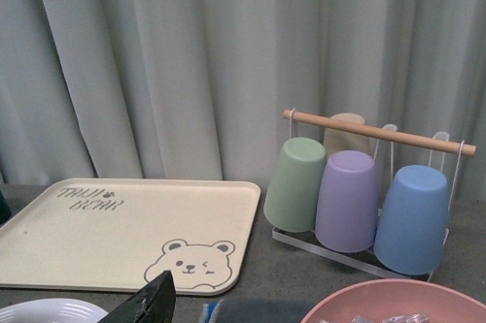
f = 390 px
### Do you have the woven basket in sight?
Nope.

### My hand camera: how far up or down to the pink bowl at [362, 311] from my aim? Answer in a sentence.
In the wrist camera image, the vertical offset of the pink bowl at [362, 311] from the gripper's pointing line is 203 mm down.

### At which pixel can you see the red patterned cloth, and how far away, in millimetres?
The camera can't see the red patterned cloth from here.

